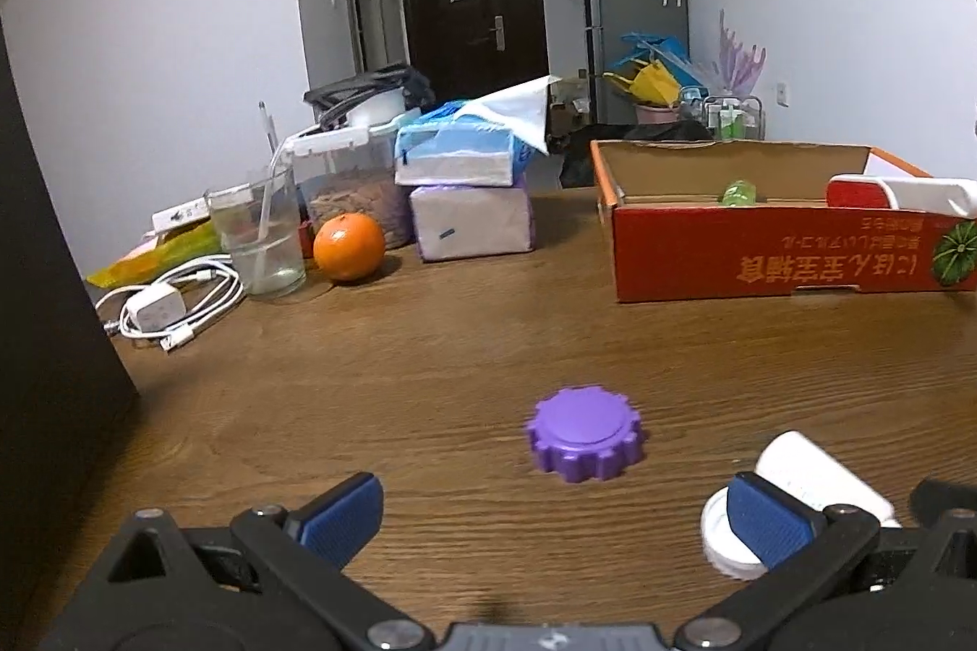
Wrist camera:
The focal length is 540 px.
> Which way should the red cardboard box at 677,245 slide to reach the farther side edge of the photo, right or left?
left
> For a person standing where the camera is and facing the same way, which hand, right or left, is nearer to the red cardboard box at 677,245?
right
